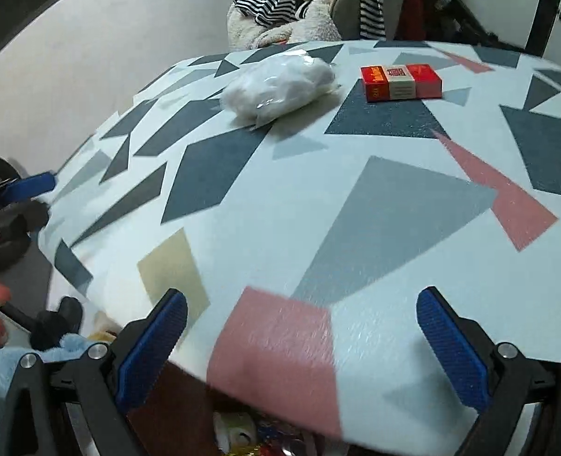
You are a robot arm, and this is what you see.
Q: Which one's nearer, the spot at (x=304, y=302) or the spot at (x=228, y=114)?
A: the spot at (x=304, y=302)
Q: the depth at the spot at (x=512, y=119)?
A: approx. 0.205 m
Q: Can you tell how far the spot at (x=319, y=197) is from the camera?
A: approx. 0.206 m
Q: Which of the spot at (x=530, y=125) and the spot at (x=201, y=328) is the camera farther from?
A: the spot at (x=530, y=125)
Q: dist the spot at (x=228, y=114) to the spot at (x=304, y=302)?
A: approx. 0.278 m
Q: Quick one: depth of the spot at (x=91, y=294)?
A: approx. 0.217 m
